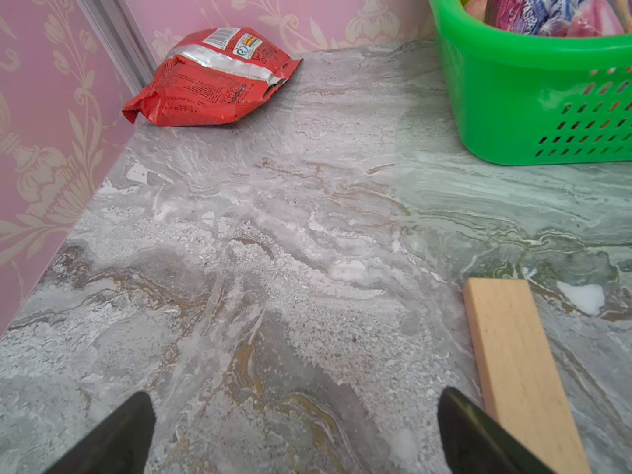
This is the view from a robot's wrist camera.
What is the distance between the surface at 576,468 and the wood stem block seen at 515,364, measured point to point? Roughly is fine. Write numbers in words.
four centimetres

distance the surface at 408,40 and the surface at 440,222
Roughly is fine. Write numbers in words.
twenty-six centimetres

What's the z-distance of the surface at 630,104 from the camera? Roughly is fine. Write numbers in words.
seventeen centimetres

